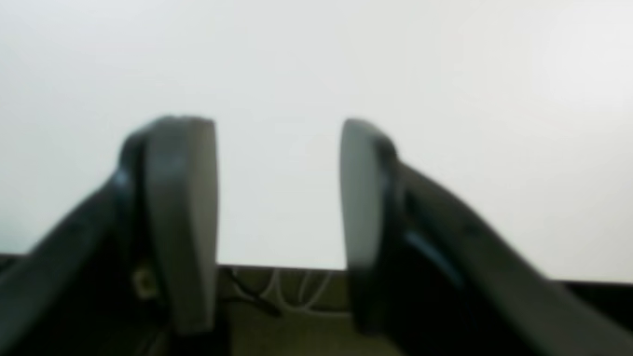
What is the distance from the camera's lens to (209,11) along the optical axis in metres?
0.188

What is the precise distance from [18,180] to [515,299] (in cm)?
18.1

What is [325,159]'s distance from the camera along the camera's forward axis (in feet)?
0.638

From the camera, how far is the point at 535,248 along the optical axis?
203 millimetres

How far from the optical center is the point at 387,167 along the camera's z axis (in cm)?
9.0

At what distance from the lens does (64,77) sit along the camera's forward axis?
0.184m

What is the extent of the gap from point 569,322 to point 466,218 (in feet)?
0.078

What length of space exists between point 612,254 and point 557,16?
94 millimetres

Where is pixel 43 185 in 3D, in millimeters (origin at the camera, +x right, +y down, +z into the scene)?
(-103, 3, 185)

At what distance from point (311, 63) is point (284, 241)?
0.068 m

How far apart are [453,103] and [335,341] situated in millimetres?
863

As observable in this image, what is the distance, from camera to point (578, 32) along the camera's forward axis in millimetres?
202

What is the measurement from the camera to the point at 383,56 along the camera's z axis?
195mm

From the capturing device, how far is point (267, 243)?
195mm

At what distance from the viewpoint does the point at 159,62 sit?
0.612ft

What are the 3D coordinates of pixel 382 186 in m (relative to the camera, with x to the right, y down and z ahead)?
(0.011, 0.002, 0.088)

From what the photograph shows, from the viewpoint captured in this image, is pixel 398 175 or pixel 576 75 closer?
pixel 398 175

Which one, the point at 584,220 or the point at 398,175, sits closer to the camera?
the point at 398,175

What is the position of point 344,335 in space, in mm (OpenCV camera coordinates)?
(52, 307, 990)

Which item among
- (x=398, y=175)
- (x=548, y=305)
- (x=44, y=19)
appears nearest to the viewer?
(x=548, y=305)

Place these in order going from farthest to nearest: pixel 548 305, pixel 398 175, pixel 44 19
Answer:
pixel 44 19 > pixel 398 175 > pixel 548 305

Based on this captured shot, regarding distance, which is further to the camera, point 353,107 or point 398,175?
point 353,107

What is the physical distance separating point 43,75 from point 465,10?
15.9 centimetres
